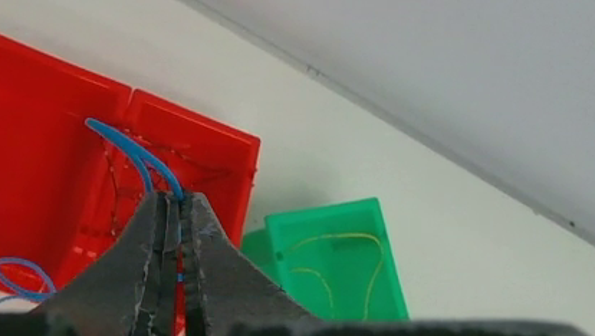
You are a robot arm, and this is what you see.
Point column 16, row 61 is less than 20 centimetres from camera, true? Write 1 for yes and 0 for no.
0
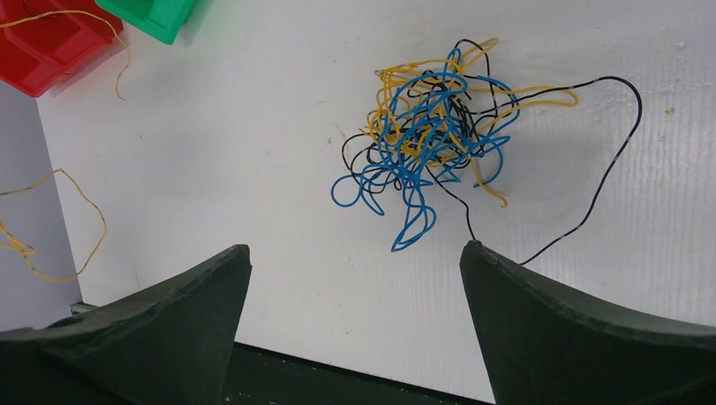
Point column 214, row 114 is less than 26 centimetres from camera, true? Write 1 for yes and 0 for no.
0
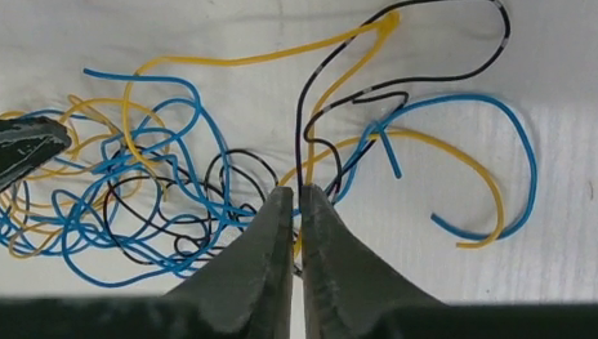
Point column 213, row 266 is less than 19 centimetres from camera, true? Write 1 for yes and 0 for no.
1
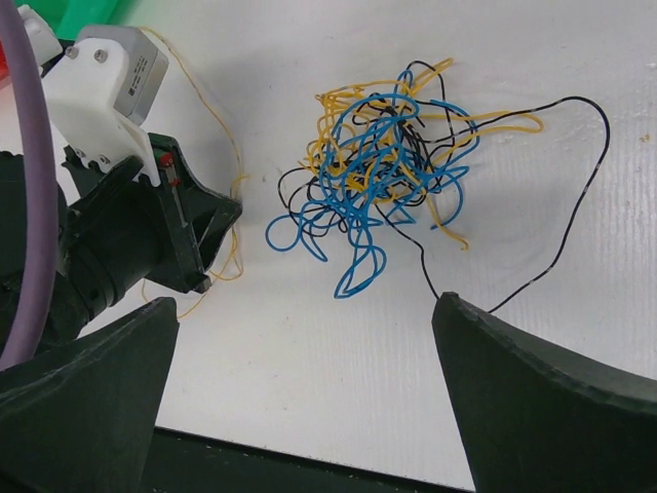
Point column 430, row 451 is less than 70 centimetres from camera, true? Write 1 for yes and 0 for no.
1
